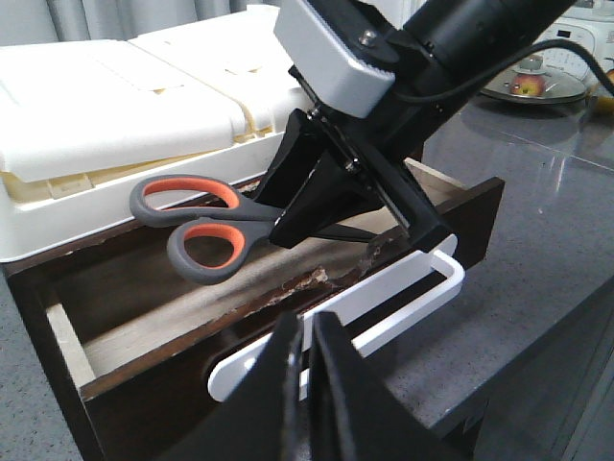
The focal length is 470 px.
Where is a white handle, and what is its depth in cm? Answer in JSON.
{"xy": [352, 303], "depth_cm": 29.2}
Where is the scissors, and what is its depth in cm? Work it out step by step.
Position in the image: (246, 221)
Edges: (131, 196), (249, 250)
Span in the image = sqrt((249 - 131)^2 + (250 - 196)^2) = 130 px
Real span: about 7.4 cm
Distance from the camera = focal length * real span / span in the image = 470 * 7.4 / 130 = 26.8 cm
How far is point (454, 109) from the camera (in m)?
0.245
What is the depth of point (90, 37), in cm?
66.1
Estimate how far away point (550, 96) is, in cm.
94.8
